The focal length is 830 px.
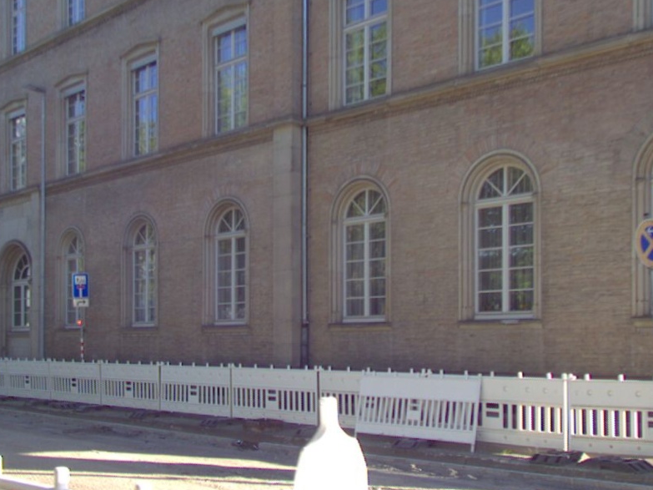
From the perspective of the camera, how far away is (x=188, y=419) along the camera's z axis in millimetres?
16493

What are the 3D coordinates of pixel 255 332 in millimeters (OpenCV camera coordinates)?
(-1546, 1844, 17940)

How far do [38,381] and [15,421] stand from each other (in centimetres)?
184

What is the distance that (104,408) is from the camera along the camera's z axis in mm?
17830

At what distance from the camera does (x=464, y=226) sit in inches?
600

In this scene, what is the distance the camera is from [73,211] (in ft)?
75.7

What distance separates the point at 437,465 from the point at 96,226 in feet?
44.7

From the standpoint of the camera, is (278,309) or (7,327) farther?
(7,327)

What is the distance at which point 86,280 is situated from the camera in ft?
70.3

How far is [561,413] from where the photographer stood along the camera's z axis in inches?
537

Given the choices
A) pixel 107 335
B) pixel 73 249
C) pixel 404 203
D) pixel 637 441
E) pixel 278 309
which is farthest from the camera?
pixel 73 249

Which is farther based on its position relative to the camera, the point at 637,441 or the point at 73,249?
the point at 73,249

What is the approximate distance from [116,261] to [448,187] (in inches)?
387

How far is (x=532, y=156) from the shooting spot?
14.5 meters

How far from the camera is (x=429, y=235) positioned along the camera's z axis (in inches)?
616

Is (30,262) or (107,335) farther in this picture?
(30,262)

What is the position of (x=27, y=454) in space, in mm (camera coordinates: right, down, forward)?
(-4436, 3000, 11745)

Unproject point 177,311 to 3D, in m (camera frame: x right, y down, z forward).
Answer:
(-3.61, 1.55, 19.74)

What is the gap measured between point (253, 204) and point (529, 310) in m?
6.49

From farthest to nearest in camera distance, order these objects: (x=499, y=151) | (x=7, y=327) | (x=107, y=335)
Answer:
(x=7, y=327) > (x=107, y=335) > (x=499, y=151)

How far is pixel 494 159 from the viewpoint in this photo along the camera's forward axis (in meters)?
15.0

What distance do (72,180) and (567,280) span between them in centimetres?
1430

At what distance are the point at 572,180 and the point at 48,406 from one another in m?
12.7
